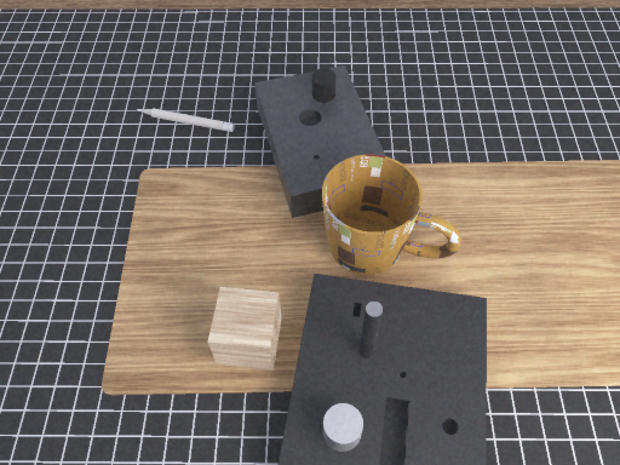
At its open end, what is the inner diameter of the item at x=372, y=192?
2.8in.
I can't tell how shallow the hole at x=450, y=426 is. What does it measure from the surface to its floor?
0.3in.
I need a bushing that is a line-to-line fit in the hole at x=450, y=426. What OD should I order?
0.4in.
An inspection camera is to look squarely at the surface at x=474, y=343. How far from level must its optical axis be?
90 deg.
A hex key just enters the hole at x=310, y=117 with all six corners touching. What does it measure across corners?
0.8in.
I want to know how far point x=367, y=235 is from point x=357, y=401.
4.5in.
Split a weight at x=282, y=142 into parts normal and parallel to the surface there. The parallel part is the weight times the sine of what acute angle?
0 deg.
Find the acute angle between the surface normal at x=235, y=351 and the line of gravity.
90 deg.
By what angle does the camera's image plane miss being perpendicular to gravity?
33 deg.
